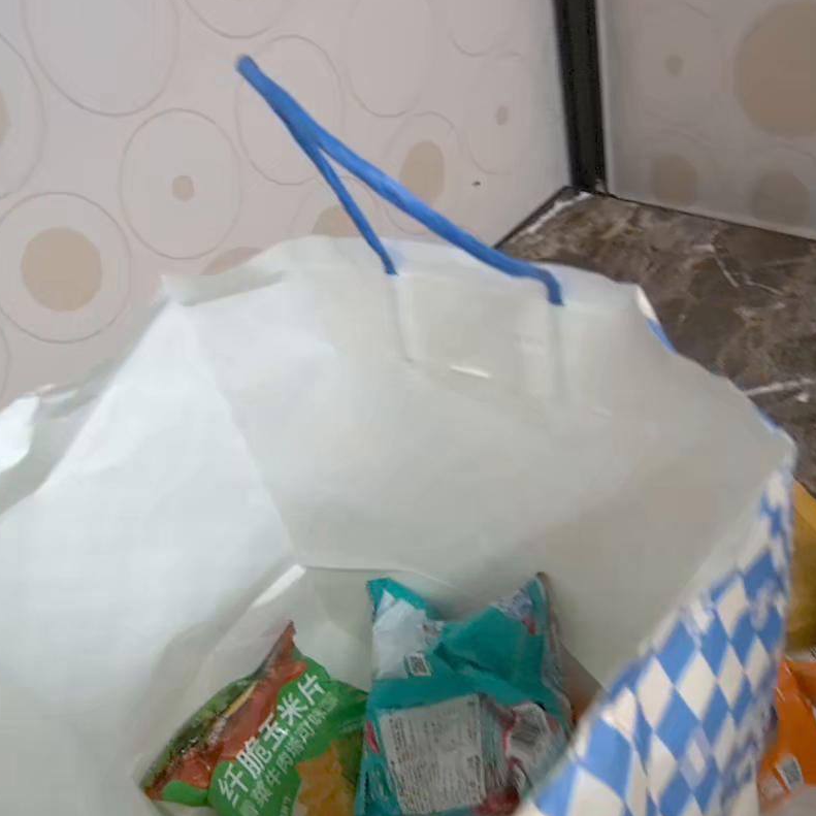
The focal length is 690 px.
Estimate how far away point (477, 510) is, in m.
0.342
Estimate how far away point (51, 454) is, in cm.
29.6
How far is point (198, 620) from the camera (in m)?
0.390
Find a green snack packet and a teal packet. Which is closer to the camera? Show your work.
Green snack packet: pixel (260, 757), depth ≈ 38.4 cm
Teal packet: pixel (466, 702), depth ≈ 34.9 cm
Comparison: 34.9 < 38.4
Closer: teal packet
